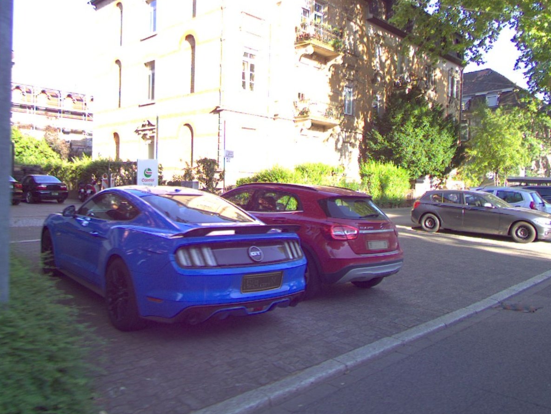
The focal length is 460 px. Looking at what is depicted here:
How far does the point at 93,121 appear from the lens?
98.6 feet

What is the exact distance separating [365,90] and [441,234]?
60.0 ft

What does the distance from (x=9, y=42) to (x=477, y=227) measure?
49.6ft

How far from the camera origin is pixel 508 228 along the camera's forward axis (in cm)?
1496

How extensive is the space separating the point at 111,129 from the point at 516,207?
897 inches

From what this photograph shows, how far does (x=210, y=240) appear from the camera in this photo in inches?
162

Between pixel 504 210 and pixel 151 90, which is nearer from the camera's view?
pixel 504 210

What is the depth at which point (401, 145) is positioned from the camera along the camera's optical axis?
1172 inches

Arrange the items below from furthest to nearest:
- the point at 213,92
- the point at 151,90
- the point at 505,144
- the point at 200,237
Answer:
the point at 505,144 > the point at 151,90 > the point at 213,92 > the point at 200,237

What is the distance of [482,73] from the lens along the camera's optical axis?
208ft

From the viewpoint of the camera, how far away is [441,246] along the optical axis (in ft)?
40.3

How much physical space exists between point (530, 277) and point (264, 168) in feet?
40.5

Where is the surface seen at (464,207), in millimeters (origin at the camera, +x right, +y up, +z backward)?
(5942, 5, -15694)

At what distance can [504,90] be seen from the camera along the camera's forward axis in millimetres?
58494

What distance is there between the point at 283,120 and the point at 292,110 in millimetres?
920

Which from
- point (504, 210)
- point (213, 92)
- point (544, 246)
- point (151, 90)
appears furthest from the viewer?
point (151, 90)

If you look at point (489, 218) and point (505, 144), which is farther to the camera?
point (505, 144)

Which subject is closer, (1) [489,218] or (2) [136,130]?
(1) [489,218]

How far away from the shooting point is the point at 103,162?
21.9 m

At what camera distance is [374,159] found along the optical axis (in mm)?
30603

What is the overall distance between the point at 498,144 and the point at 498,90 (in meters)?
20.9

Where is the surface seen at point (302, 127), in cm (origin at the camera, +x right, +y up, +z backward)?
(141, 410, -2513)

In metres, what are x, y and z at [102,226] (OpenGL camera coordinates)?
(-1.95, -0.21, -5.03)
